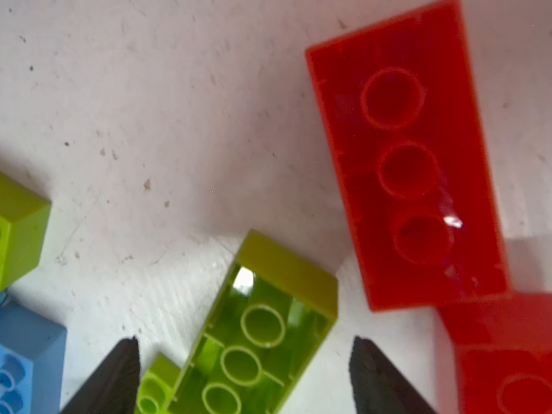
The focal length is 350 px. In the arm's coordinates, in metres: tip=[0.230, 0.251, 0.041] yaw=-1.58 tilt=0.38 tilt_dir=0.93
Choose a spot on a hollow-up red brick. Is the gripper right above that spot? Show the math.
Hollow-up red brick: at (403, 157)
Where the gripper would land: (246, 333)
Gap right in the picture ≈ 0.037 m
Gap up in the picture ≈ 0.053 m
Picture right, in the arm's axes = (cos(yaw), sin(yaw)) = (cos(-1.58), sin(-1.58)) = (-0.009, -1.000)
Picture up, in the arm's axes = (-sin(yaw), cos(yaw)) = (1.000, -0.009)
Move = gap right × picture right + gap up × picture up = 0.037 × (-0.009, -1.000) + 0.053 × (1.000, -0.009) = (0.053, -0.037) m
Target = tip + move = (0.230, 0.251) + (0.053, -0.037) = (0.283, 0.214) m
Length of the move = √(0.053² + (-0.037)²) = 0.065 m
Lined up (within 0.02 m)? 0.065 ≥ 0.02, so no
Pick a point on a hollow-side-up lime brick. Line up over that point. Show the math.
Hollow-side-up lime brick: at (251, 366)
Where the gripper would land: (246, 333)
Gap right in the picture ≈ 0.001 m
Gap up in the picture ≈ -0.012 m
Picture right, in the arm's axes = (cos(yaw), sin(yaw)) = (cos(-1.58), sin(-1.58)) = (-0.009, -1.000)
Picture up, in the arm's axes = (-sin(yaw), cos(yaw)) = (1.000, -0.009)
Move = gap right × picture right + gap up × picture up = 0.001 × (-0.009, -1.000) + (-0.012) × (1.000, -0.009) = (-0.012, -0.001) m
Target = tip + move = (0.230, 0.251) + (-0.012, -0.001) = (0.218, 0.250) m
Length of the move = √((-0.012)² + (-0.001)²) = 0.012 m
Lined up before moving (within 0.02 m)? 0.012 < 0.02, so yes
